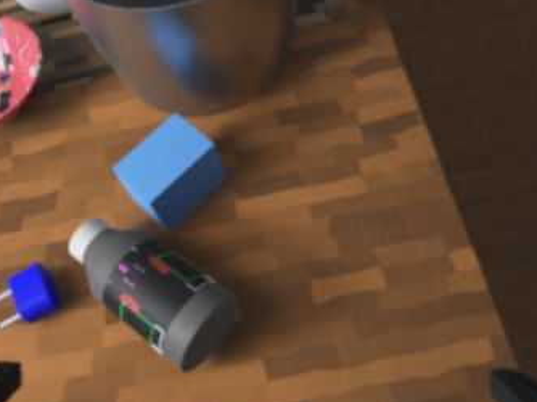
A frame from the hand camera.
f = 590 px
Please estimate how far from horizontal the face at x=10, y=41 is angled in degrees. 51
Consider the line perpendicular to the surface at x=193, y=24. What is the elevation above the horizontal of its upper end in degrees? 0
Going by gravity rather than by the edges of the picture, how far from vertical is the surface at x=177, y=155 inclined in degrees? 90
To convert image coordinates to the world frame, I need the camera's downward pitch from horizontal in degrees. 64
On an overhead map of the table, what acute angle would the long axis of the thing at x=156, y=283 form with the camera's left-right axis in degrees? 37
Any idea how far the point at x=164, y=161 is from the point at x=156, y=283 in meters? 0.09
